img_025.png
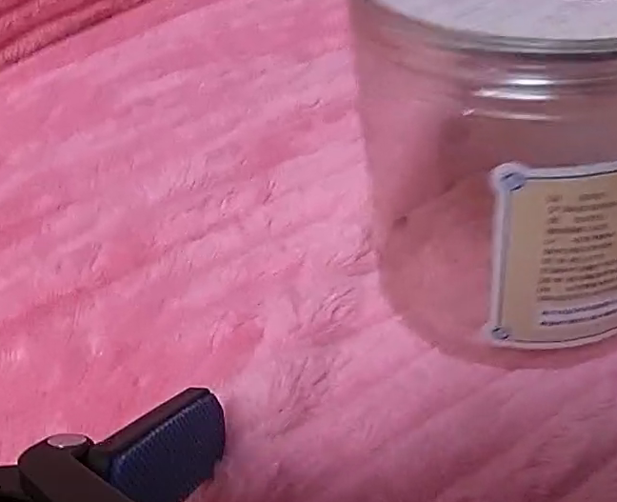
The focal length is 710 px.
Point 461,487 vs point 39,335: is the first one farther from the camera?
no
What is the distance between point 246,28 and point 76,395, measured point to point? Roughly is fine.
9 in
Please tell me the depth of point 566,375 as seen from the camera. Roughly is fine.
7 in
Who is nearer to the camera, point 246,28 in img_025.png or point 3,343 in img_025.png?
point 3,343 in img_025.png
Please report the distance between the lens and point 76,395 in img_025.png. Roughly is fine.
8 in
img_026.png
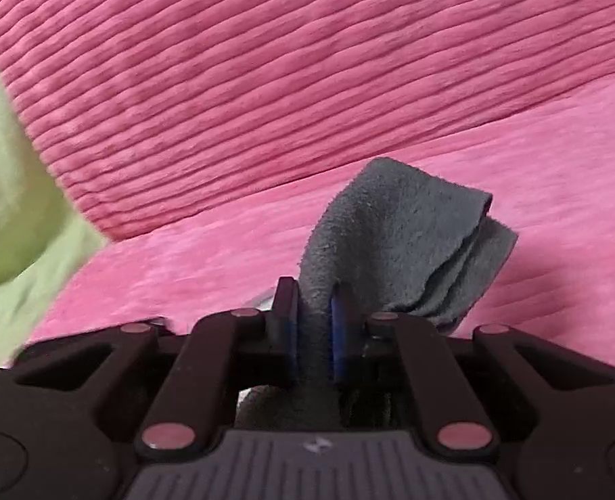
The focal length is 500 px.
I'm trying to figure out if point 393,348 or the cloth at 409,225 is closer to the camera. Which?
point 393,348
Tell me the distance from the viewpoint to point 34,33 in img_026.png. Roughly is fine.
18 in
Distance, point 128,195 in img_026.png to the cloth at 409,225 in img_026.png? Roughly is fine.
18 in
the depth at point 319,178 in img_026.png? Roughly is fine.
20 in
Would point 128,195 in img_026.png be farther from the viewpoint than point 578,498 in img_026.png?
yes
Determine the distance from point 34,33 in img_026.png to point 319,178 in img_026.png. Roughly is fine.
14 in
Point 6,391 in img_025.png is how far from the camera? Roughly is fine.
8 in
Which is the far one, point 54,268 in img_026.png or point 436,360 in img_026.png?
point 54,268 in img_026.png
